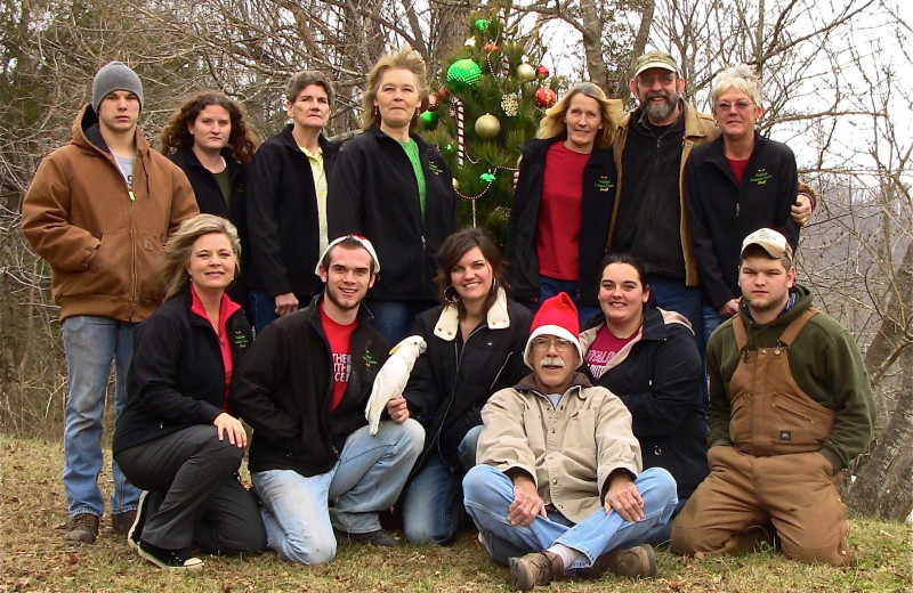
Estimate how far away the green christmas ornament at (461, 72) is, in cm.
645.7
